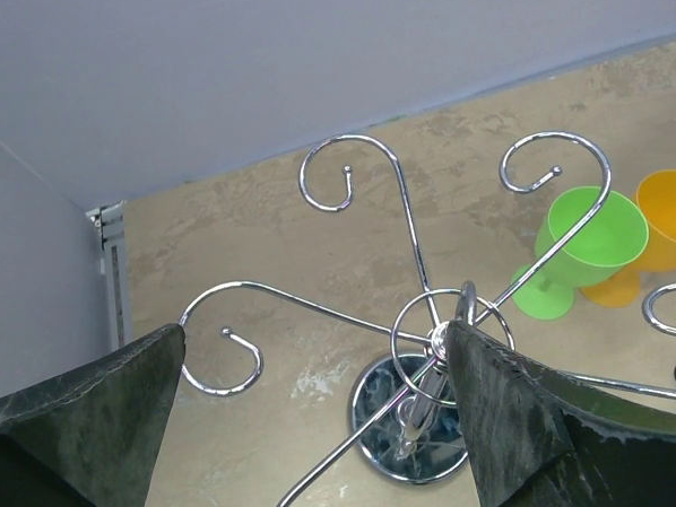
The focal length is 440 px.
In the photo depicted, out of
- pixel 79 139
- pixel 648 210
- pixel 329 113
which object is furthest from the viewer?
pixel 329 113

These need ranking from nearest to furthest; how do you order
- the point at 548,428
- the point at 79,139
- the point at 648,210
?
the point at 548,428 < the point at 648,210 < the point at 79,139

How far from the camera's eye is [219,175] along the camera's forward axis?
67.3 centimetres

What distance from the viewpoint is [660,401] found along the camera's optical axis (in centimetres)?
47.2

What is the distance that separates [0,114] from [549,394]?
63.1cm

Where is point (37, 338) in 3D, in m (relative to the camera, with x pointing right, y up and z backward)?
(-0.333, -0.094, -0.482)

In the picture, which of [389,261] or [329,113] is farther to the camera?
[329,113]

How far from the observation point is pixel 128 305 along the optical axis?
598mm

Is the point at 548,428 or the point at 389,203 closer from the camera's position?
the point at 548,428

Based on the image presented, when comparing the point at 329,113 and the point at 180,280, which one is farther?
the point at 329,113

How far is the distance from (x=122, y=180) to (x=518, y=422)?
67.3 cm

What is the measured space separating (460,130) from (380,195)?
166 mm

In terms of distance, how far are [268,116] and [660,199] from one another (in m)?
0.485

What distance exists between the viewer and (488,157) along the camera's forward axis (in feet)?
2.082

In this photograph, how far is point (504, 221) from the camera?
0.587 meters

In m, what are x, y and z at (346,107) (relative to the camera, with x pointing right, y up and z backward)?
(0.013, 0.217, -0.658)

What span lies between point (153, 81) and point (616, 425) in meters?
0.587

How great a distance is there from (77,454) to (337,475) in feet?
1.442

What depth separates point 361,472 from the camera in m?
0.472

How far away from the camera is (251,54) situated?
21.28 inches

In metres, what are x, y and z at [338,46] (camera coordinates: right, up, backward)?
(0.001, 0.267, -0.567)

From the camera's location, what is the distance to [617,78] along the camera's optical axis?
0.676m

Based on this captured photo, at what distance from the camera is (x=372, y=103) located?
66.6 centimetres
